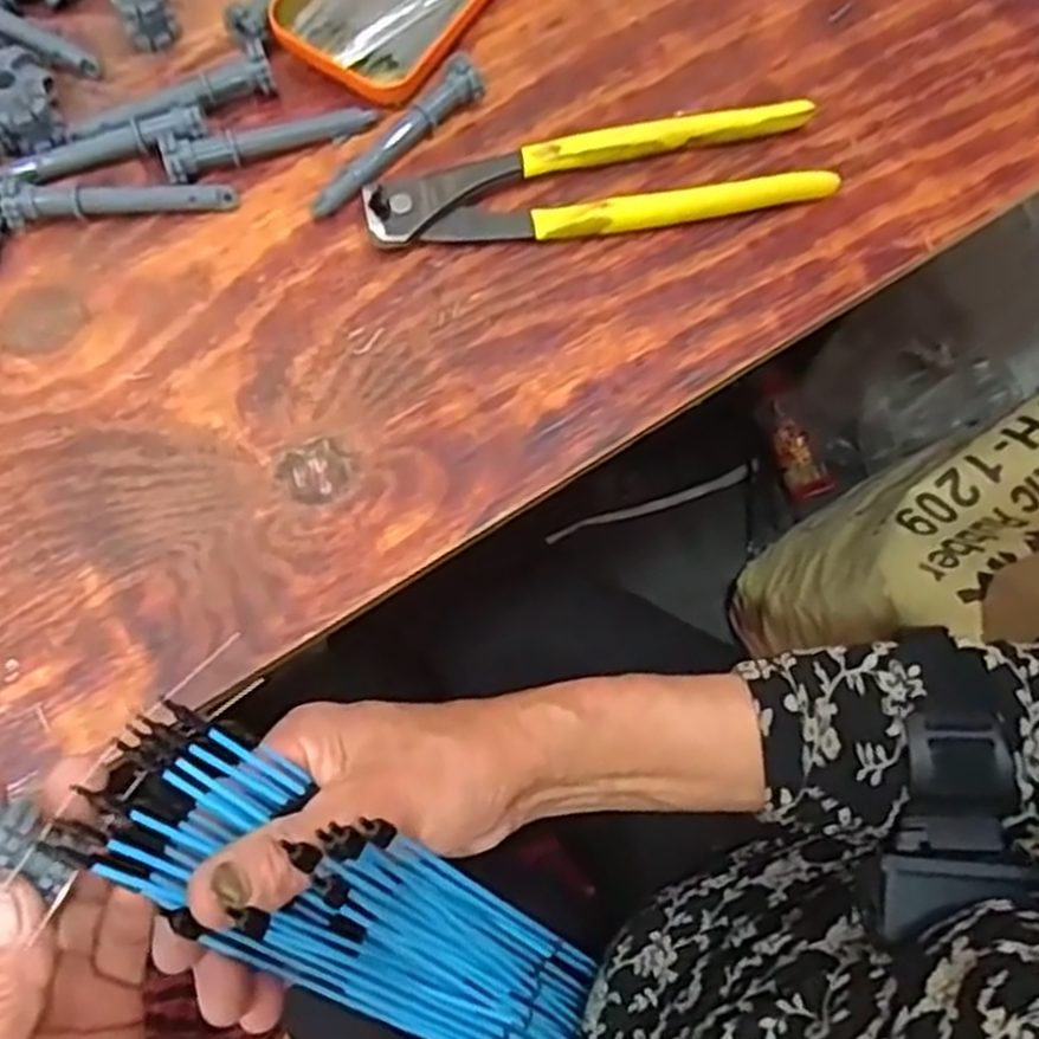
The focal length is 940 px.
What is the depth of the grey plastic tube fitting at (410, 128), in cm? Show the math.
Edges: (472, 62), (318, 219)
True size parallel to the image plane: about 9.7 cm
Size in pixels = sqrt((472 - 318)^2 + (219 - 62)^2) = 220 px
Distance from the camera = focal length * true size / size in pixels = 940 * 9.7 / 220 = 41.4 cm
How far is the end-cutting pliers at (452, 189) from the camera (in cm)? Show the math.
Edges: (378, 246), (834, 174)
True size parallel to the image plane: about 20.1 cm
Size in pixels = sqrt((834 - 378)^2 + (246 - 174)^2) = 462 px
Distance from the camera = focal length * true size / size in pixels = 940 * 20.1 / 462 = 40.9 cm
